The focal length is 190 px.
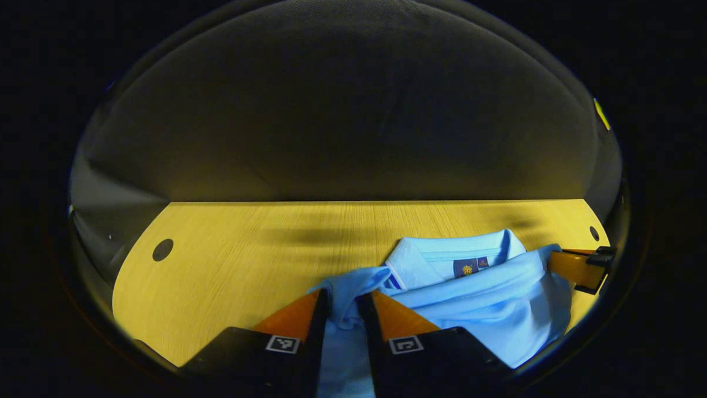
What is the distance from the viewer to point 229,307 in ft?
0.394

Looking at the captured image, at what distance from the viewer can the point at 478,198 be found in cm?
23.3

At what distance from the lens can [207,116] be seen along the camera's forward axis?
0.115 meters

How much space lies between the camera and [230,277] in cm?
15.0

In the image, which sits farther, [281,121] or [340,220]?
[340,220]

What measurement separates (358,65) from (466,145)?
0.422ft

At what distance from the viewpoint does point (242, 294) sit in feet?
0.442

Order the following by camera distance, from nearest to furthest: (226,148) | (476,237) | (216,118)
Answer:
(216,118)
(226,148)
(476,237)

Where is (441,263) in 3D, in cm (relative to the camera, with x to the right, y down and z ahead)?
(8.8, 7.2, 16.0)

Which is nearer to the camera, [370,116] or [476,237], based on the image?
[370,116]

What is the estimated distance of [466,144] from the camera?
151mm

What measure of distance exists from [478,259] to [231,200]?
0.346 meters

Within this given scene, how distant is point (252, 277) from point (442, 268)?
0.191 metres

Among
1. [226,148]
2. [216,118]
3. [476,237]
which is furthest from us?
[476,237]

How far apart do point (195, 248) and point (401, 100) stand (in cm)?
30.5

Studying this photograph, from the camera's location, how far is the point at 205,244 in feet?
0.613

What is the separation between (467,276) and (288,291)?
16.7 centimetres

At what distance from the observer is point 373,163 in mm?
183

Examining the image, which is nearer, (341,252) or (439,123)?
(439,123)

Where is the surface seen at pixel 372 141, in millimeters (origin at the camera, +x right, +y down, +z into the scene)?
(17, -58, 158)

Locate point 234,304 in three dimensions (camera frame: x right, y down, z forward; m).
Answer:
(-0.112, 0.113, 0.123)

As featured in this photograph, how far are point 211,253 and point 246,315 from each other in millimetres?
109

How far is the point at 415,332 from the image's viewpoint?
0.223 feet
